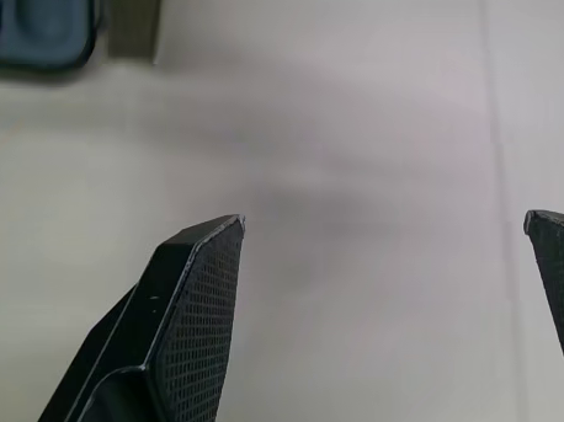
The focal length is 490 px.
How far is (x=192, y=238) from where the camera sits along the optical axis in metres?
0.081

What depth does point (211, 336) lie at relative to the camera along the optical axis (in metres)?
0.080

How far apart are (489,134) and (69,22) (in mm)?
249

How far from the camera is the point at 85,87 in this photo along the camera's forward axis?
185 millimetres

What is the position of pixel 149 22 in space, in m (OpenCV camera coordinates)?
(-0.051, -0.074, 0.191)

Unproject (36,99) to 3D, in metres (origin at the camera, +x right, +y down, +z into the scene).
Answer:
(-0.088, -0.040, 0.179)

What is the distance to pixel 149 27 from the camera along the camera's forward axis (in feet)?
0.627

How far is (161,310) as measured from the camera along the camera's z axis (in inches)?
2.60

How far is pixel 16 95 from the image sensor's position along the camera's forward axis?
0.579ft

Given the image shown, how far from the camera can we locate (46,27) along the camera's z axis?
0.582ft

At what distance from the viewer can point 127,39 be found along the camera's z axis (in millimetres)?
190

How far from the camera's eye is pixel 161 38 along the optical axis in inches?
7.78

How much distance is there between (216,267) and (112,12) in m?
0.144

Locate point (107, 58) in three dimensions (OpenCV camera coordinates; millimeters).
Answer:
(-66, -59, 189)

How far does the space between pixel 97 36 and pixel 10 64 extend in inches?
1.25
